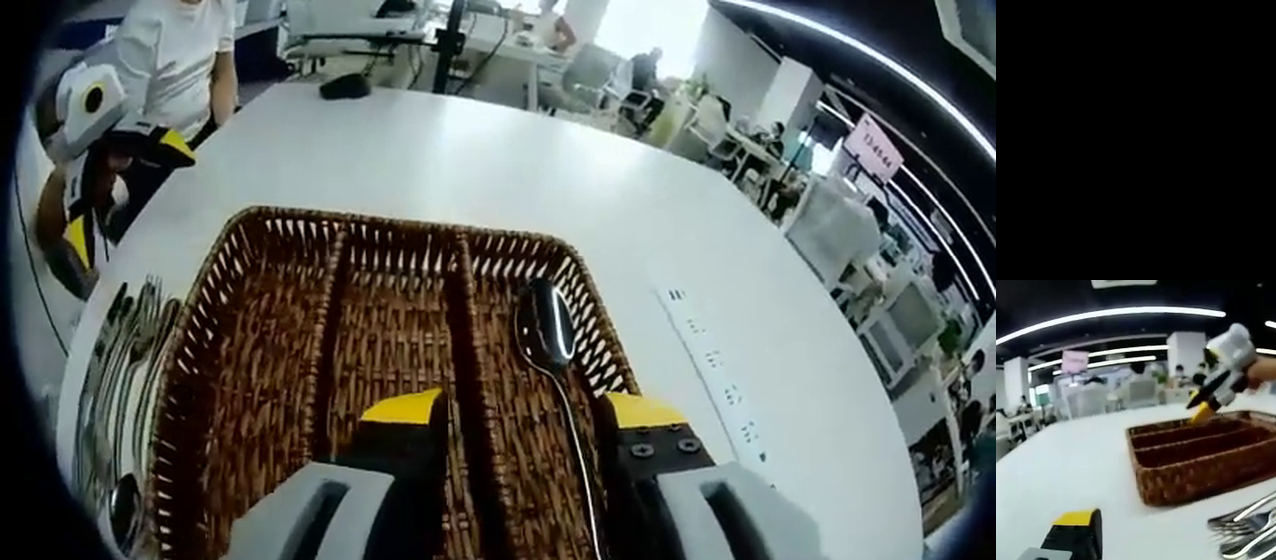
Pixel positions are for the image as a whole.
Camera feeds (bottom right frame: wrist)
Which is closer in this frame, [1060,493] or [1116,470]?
[1060,493]

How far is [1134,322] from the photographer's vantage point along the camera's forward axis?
4.105m

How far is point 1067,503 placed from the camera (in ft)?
0.805

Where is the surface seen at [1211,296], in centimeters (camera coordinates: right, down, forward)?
(123.5, -234.1, 274.1)

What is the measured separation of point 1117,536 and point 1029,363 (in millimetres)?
6193

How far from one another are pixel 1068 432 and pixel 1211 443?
26.12 inches

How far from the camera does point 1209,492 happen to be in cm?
21.5

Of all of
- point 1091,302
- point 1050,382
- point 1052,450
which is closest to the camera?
point 1052,450

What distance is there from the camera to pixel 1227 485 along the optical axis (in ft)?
0.712

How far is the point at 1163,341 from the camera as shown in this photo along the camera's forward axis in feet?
15.298

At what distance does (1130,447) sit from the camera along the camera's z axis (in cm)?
30.2

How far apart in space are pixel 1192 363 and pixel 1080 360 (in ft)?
8.233

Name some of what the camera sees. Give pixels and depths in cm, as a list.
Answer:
- basket (1222,453): 21.2 cm

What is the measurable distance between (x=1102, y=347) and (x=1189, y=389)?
9.746 ft

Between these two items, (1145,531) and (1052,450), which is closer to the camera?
(1145,531)

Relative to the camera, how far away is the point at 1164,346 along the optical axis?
4.715m

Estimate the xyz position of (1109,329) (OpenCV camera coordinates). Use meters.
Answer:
(-0.772, -2.291, 4.401)

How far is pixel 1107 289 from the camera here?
8.577 ft
